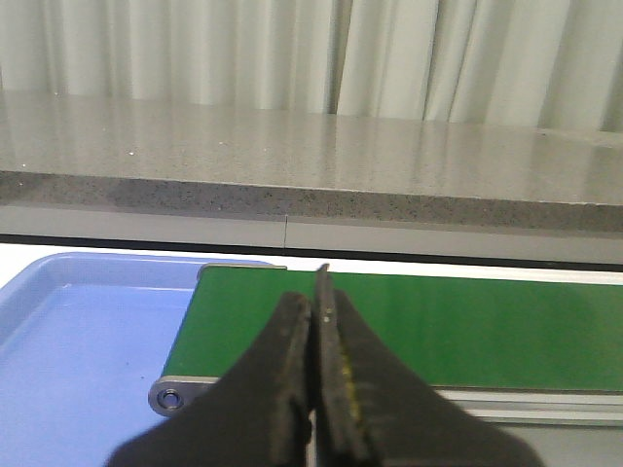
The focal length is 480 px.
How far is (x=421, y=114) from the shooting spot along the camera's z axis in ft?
3.811

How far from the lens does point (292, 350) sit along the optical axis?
0.273 ft

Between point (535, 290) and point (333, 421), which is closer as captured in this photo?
point (333, 421)

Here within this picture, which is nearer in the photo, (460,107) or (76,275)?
(76,275)

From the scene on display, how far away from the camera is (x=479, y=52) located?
1.125 meters

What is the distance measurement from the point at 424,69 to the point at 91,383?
0.979 meters

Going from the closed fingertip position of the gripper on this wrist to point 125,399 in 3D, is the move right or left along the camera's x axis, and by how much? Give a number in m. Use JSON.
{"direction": "left", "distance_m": 0.140}

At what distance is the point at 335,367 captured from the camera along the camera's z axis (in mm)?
78

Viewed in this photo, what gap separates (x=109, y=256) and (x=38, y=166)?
0.553 ft

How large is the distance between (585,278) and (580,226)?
0.071 meters

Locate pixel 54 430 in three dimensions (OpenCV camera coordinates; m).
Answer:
(-0.175, 0.147, 0.330)

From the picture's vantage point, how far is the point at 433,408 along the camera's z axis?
0.211 feet

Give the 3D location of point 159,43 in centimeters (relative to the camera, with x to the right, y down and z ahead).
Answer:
(-33.6, -37.5, 106.2)

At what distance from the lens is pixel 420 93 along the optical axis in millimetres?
1143

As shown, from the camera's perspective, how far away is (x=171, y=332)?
44.3cm

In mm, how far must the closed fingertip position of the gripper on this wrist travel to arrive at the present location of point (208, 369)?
209

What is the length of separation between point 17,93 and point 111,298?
0.774 meters

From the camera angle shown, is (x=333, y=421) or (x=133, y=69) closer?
(x=333, y=421)

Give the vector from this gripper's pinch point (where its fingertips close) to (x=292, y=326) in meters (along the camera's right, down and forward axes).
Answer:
(-0.003, -0.011, -0.024)

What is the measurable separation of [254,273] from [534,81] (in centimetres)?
100.7

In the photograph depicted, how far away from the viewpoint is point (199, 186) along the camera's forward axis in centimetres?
57.4

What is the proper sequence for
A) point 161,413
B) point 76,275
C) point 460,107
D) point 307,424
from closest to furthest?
point 307,424 < point 161,413 < point 76,275 < point 460,107

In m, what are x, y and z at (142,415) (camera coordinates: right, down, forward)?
(-0.122, 0.146, 0.349)

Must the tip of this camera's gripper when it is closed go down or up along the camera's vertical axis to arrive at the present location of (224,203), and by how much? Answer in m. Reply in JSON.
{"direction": "up", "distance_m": 0.046}

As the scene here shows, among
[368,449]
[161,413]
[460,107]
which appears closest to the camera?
[368,449]

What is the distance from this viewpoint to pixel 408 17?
1071 millimetres

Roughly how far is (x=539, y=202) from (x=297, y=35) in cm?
69.5
